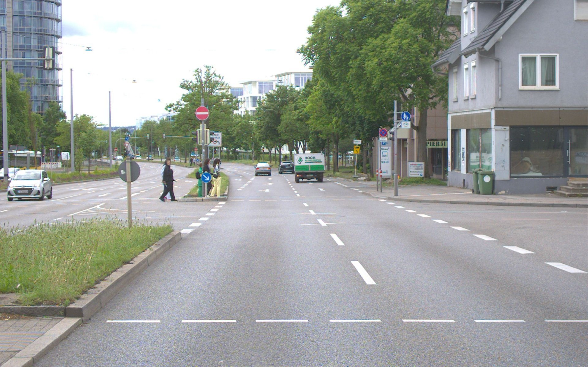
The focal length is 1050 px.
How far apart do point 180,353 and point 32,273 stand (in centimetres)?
389

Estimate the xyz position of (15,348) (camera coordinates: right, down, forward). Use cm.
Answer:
(-220, 133, 833)

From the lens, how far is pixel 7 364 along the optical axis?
7.63m

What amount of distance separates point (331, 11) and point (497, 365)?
57.1 m

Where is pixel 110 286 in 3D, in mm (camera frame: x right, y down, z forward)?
(-1992, 1164, 11490)

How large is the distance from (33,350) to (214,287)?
4.72 metres

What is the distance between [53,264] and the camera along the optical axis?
1110cm

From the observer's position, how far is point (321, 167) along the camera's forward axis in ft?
252

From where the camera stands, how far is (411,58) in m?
57.7

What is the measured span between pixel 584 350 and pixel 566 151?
135 ft

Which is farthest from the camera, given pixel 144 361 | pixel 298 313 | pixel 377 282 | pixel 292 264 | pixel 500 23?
pixel 500 23

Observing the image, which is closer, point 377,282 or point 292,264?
point 377,282

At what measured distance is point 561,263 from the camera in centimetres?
1636

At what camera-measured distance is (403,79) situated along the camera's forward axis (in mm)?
58492

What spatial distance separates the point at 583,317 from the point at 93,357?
16.6 ft

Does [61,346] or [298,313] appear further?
[298,313]

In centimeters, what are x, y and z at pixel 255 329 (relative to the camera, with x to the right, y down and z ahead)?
(-33, 136, 963)

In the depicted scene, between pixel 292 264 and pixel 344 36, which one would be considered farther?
pixel 344 36

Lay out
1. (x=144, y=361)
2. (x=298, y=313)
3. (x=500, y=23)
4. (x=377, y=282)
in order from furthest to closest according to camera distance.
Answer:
(x=500, y=23) → (x=377, y=282) → (x=298, y=313) → (x=144, y=361)

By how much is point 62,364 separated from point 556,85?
1507 inches

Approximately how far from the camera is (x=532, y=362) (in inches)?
320

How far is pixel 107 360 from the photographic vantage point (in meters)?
8.18

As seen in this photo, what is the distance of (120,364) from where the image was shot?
315 inches
